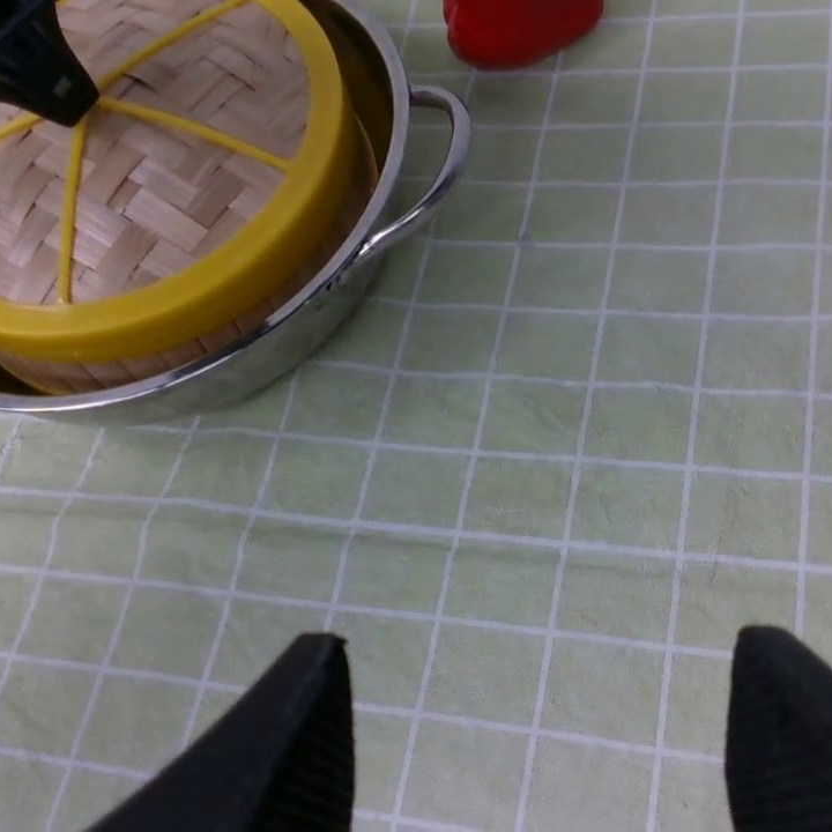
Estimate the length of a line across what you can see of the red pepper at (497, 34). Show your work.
True size ≈ 7.7 cm
Edge pixels: (447, 34), (585, 34)
Size in the image = 585 - 447 = 138 px
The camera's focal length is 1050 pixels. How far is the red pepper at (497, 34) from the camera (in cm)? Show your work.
Distance from the camera = focal length · true size / size in the image = 1050 · 7.7 / 138 = 58.6 cm
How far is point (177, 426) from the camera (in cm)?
51.9
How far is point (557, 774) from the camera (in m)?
0.404
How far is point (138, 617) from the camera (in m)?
0.474
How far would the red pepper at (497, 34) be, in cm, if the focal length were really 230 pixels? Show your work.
Distance from the camera = focal length · true size / size in the image = 230 · 7.7 / 138 = 12.8 cm
